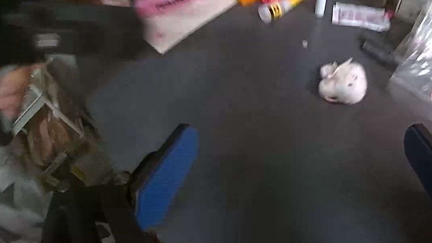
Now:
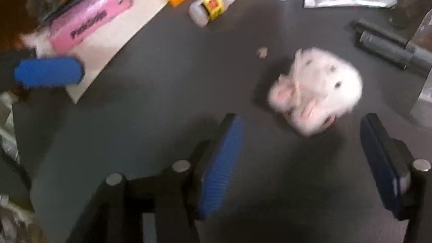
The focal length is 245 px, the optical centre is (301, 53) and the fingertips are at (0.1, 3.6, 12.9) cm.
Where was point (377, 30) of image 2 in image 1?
[374, 43]
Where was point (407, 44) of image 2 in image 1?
[390, 53]
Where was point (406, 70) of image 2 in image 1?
[386, 66]
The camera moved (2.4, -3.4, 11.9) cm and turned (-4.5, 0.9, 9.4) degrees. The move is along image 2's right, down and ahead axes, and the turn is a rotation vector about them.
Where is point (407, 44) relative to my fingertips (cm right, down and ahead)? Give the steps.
Match in image 1: (390, 53)
Lens distortion: small
Without the rotation = (390, 53) rotated by (4.5, -0.9, -9.4) degrees = (383, 20)
Disparity in x = 383 - 407 = -24 px
Pixels from centre = 383 - 301 = 82 px
Depth = (focal length * move right - pixels from centre * move ahead) / disparity = (245 * 2.4 - 82 * 11.9) / (-24) = (588 - 975.8) / (-24) = -387.8 / (-24) = 16.2 cm
Right of the camera ~ 7.4 cm
Down from the camera ~ -0.6 cm
From the fingertips = (right, down, depth) - fingertips = (7.4, -0.6, 16.2) - (0.1, 3.6, 12.9) = (7.3, -4.2, 3.3) cm
Between the fingers? no
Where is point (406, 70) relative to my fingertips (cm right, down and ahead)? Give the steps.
Match in image 1: (386, 66)
Lens distortion: small
Without the rotation = (386, 66) rotated by (4.5, -0.9, -9.4) degrees = (381, 33)
Disparity in y = 33 - 70 = -37 px
Pixels from centre = 33 - 53 = -20 px
Depth = (focal length * move down - pixels from centre * move ahead) / disparity = (245 * (-3.4) - (-20) * 11.9) / (-37) = (-833 - (-238)) / (-37) = -595 / (-37) = 16.1 cm
Right of the camera ~ 7.3 cm
Down from the camera ~ 1.2 cm
From the fingertips = (right, down, depth) - fingertips = (7.3, 1.2, 16.1) - (0.1, 3.6, 12.9) = (7.2, -2.4, 3.2) cm
Between the fingers? no
